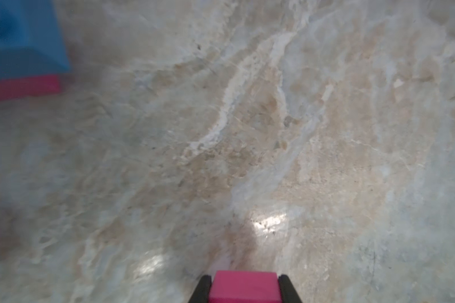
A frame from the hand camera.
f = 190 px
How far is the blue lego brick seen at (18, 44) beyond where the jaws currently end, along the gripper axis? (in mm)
7

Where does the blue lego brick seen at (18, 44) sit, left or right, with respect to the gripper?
left

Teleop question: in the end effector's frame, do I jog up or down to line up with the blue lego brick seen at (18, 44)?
up

